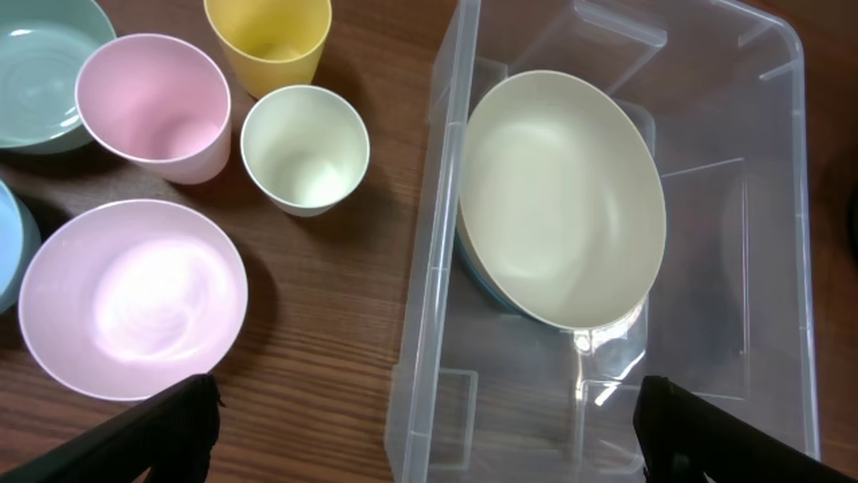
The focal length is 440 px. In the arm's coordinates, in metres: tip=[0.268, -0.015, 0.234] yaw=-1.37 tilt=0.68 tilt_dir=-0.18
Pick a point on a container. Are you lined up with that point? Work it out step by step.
Container: at (514, 391)
Going straight down, the gripper lands at: (335, 339)
Gap right in the picture ≈ 0.150 m
Gap up in the picture ≈ -0.044 m
Picture right, in the arm's axes = (cos(yaw), sin(yaw)) = (cos(-1.37), sin(-1.37)) = (0.199, -0.980)
Picture up, in the arm's axes = (-sin(yaw), cos(yaw)) = (0.980, 0.199)
Move = gap right · picture right + gap up · picture up = 0.150 · (0.199, -0.980) + (-0.044) · (0.980, 0.199) = (-0.013, -0.156) m
New position = tip + move = (0.268, -0.015) + (-0.013, -0.156) = (0.255, -0.171) m
Length of the move = √((-0.013)² + (-0.156)²) = 0.157 m
Lined up (within 0.02 m)? 0.157 ≥ 0.02, so no
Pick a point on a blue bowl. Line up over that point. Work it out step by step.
Blue bowl: at (19, 230)
Going straight down, the gripper lands at: (335, 339)
Gap right in the picture ≈ -0.184 m
Gap up in the picture ≈ 0.064 m
Picture right, in the arm's axes = (cos(yaw), sin(yaw)) = (cos(-1.37), sin(-1.37)) = (0.199, -0.980)
Picture up, in the arm's axes = (-sin(yaw), cos(yaw)) = (0.980, 0.199)
Move = gap right · picture right + gap up · picture up = -0.184 · (0.199, -0.980) + 0.064 · (0.980, 0.199) = (0.026, 0.193) m
New position = tip + move = (0.268, -0.015) + (0.026, 0.193) = (0.294, 0.178) m
Length of the move = √(0.026² + 0.193²) = 0.195 m
Lined up before moving (within 0.02 m)? 0.195 ≥ 0.02, so no
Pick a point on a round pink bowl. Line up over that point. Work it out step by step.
Round pink bowl: at (132, 306)
Going straight down, the gripper lands at: (335, 339)
Gap right in the picture ≈ -0.136 m
Gap up in the picture ≈ 0.022 m
Picture right, in the arm's axes = (cos(yaw), sin(yaw)) = (cos(-1.37), sin(-1.37)) = (0.199, -0.980)
Picture up, in the arm's axes = (-sin(yaw), cos(yaw)) = (0.980, 0.199)
Move = gap right · picture right + gap up · picture up = -0.136 · (0.199, -0.980) + 0.022 · (0.980, 0.199) = (-0.006, 0.138) m
New position = tip + move = (0.268, -0.015) + (-0.006, 0.138) = (0.262, 0.123) m
Length of the move = √((-0.006)² + 0.138²) = 0.138 m
Lined up before moving (within 0.02 m)? 0.138 ≥ 0.02, so no
